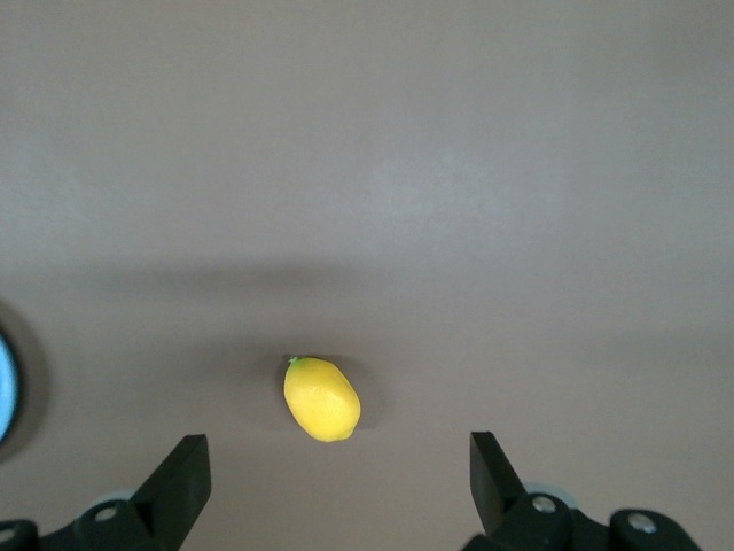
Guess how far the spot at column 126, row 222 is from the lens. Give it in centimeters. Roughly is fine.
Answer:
Estimated at 45 centimeters.
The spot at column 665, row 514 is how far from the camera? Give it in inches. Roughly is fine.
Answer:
Maybe 19 inches.
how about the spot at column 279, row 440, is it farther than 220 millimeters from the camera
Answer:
yes
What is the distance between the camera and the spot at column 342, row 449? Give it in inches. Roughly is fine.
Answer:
Depth: 19 inches.
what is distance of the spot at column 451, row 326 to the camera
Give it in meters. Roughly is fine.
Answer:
That's 0.46 meters.
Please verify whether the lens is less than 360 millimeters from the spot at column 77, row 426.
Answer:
no
